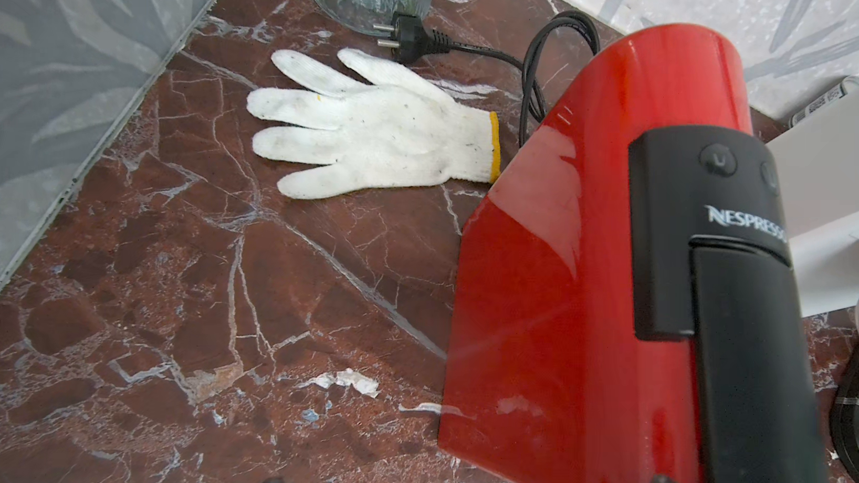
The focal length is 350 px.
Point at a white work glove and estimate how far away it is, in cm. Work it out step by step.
Location: (389, 133)
Edges: (368, 54), (377, 187)
Size in the image = √((377 - 368)² + (187 - 54)²) = 133 px
True size ≈ 11.9 cm
Depth = focal length · true size / size in the image = 350 · 11.9 / 133 = 31.3 cm
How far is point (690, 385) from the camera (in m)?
0.103
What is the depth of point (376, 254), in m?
0.287
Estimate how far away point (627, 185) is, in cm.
13.2
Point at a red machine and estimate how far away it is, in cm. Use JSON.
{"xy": [627, 354], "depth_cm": 11.4}
